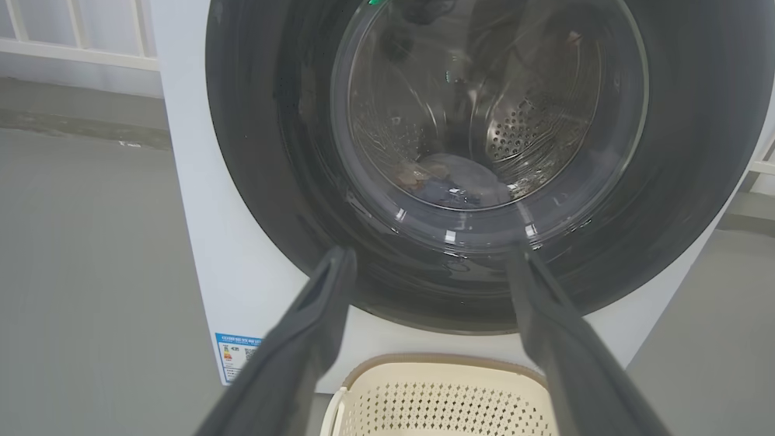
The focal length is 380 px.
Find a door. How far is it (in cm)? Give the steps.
Position in the image: (270, 110)
Edges: (213, 125), (761, 125)
Size in the image = 761 − 213 = 548 px
Real size ≈ 44.1 cm
Distance = focal length × real size / size in the image = 380 × 44.1 / 548 = 30.6 cm
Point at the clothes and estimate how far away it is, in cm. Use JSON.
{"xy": [452, 180], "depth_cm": 40.6}
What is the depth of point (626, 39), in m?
0.314
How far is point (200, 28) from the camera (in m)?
0.293
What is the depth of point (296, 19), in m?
0.281
